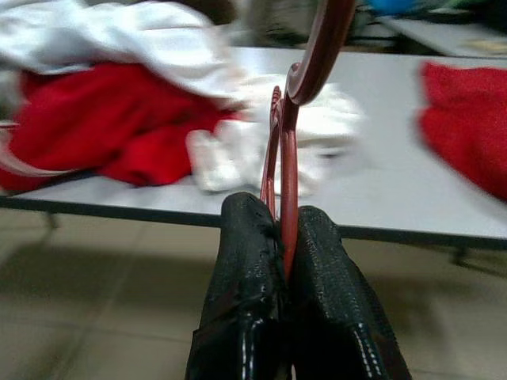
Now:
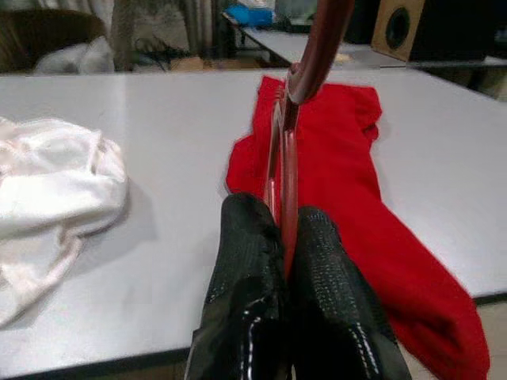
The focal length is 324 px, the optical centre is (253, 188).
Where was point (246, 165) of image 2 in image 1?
[438, 127]
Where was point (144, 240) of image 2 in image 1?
[369, 166]
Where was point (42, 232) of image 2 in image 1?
[311, 146]
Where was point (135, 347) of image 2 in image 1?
[394, 223]
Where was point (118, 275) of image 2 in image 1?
[361, 183]
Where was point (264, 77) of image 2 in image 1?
[425, 62]
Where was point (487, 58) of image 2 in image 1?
out of view
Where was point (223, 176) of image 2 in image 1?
[412, 135]
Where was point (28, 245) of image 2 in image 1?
[304, 153]
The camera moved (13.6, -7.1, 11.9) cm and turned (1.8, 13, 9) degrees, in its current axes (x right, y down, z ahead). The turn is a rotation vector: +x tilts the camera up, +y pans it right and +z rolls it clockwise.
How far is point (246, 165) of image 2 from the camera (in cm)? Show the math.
Same point in image 1: (438, 127)
Lens distortion: small
Without the rotation = (438, 127) rotated by (-1.8, -13, -9) degrees = (340, 122)
Disparity in x = 340 − 246 = 94 px
Pixels from centre = 340 − 253 = 87 px
Depth = (focal length × move right − pixels from centre × move ahead) / disparity = (324 × 13.6 − 87 × 11.9) / 94 = (4406.4 − 1035.3) / 94 = 3371.1 / 94 = 35.9 cm
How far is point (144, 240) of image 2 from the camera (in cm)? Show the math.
Same point in image 1: (369, 166)
Lens distortion: small
Without the rotation = (369, 166) rotated by (-1.8, -13, -9) degrees = (287, 166)
Disparity in x = 287 − 144 = 143 px
Pixels from centre = 287 − 253 = 34 px
Depth = (focal length × move right − pixels from centre × move ahead) / disparity = (324 × 13.6 − 34 × 11.9) / 143 = (4406.4 − 404.6) / 143 = 4001.8 / 143 = 28.0 cm
